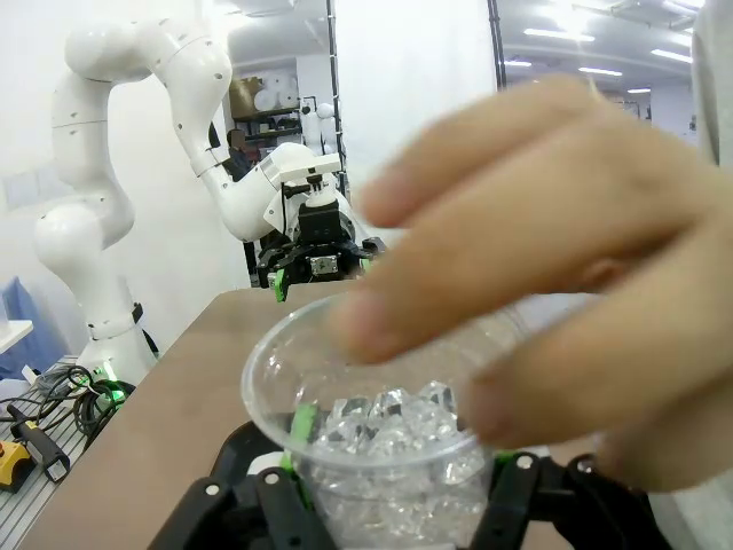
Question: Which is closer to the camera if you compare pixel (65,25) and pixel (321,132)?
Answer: pixel (65,25)

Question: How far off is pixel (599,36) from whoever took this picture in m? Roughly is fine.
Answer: roughly 3.8 m

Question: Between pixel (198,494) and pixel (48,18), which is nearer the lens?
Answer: pixel (198,494)

